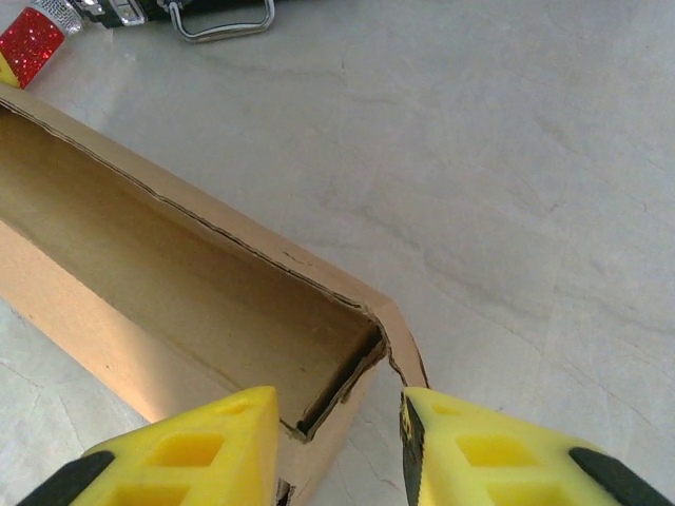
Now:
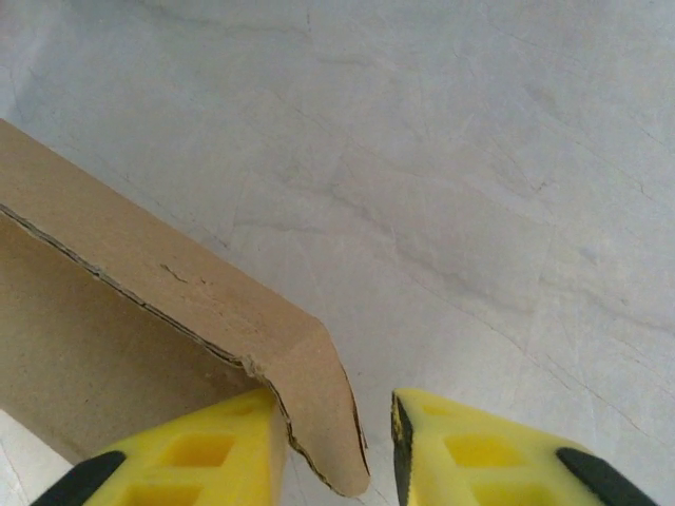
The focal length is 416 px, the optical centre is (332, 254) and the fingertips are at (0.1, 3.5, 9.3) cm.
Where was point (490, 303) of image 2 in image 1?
[510, 309]
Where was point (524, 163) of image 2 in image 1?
[538, 187]
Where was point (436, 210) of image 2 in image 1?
[459, 228]
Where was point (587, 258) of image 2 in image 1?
[598, 270]
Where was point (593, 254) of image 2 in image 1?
[602, 267]
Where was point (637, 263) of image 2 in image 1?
[643, 274]
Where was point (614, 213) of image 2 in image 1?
[621, 230]
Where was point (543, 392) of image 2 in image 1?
[561, 390]
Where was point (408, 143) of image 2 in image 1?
[433, 170]
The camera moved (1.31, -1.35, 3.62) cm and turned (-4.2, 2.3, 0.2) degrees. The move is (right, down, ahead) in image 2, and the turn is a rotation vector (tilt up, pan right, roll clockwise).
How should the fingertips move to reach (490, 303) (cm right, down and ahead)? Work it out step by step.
In image 1: (510, 309)
Lens distortion: small
Corrected for the turn = (510, 309) rotated by (4.2, -2.3, -0.2) degrees = (490, 277)
Disparity in y = 277 - 303 = -26 px
Pixels from centre = 277 - 254 = 23 px
Depth = (focal length · move down - pixels from centre · move ahead) / disparity = (416 · (-1.35) - 23 · 3.62) / (-26) = (-561.6 - 83.26) / (-26) = -644.86 / (-26) = 24.8 cm
Right of the camera = (x - centre x) · depth / focal length = (490 - 332) · 24.8 / 416 = 9.4 cm
Down from the camera = (y - centre y) · depth / focal length = (303 - 254) · 24.8 / 416 = 2.9 cm
From the fingertips = (right, down, depth) - fingertips = (9.4, 2.9, 24.8) - (0.1, 3.5, 9.3) = (9.3, -0.6, 15.5) cm
Would closing now pinch that exact spot? no
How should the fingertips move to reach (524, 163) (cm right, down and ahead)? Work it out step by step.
In image 1: (538, 187)
Lens distortion: small
Corrected for the turn = (538, 187) rotated by (4.2, -2.3, -0.2) degrees = (520, 156)
Disparity in y = 156 - 163 = -7 px, too small to triangulate
Estimated depth ≈ 28.1 cm
Right of the camera = (x - centre x) · depth / focal length = (524 - 332) · 28.1 / 416 = 13.0 cm
Down from the camera = (y - centre y) · depth / focal length = (163 - 254) · 28.1 / 416 = -6.1 cm
From the fingertips = (right, down, depth) - fingertips = (13.0, -6.1, 28.1) - (0.1, 3.5, 9.3) = (12.9, -9.6, 18.8) cm
Would closing now pinch that exact spot? no
